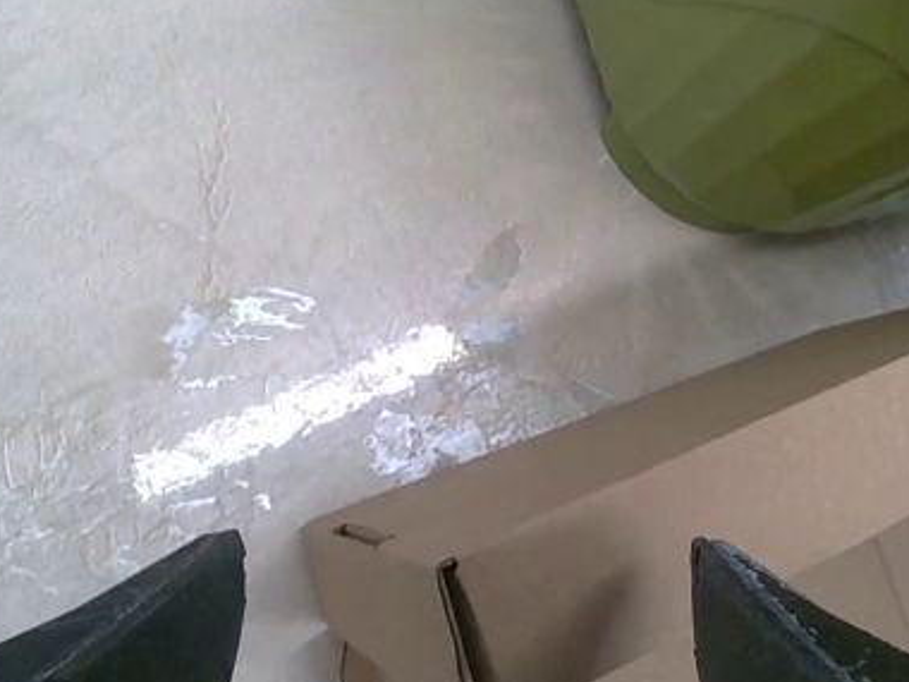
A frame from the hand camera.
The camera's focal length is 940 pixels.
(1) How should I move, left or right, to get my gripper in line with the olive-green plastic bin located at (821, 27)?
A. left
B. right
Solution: B
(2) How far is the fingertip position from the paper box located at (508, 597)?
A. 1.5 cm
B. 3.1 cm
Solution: A
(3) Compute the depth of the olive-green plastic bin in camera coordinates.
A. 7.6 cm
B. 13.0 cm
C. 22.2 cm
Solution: C
